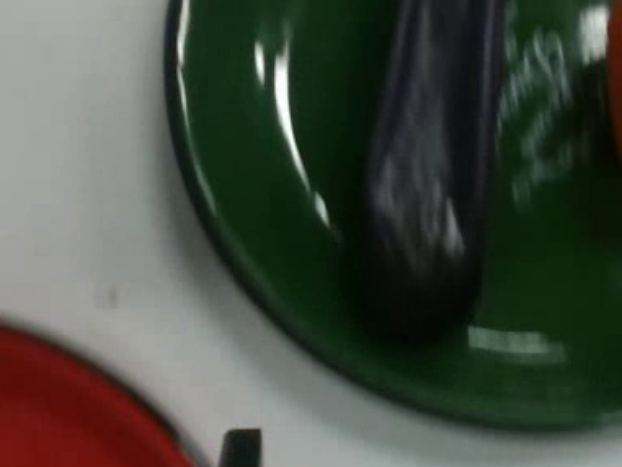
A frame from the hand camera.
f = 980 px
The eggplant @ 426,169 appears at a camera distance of 27.3 centimeters.
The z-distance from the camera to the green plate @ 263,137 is 30.6 centimeters.
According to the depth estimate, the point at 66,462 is 30.4 centimeters from the camera.
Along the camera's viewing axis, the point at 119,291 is 31.1 centimeters out.
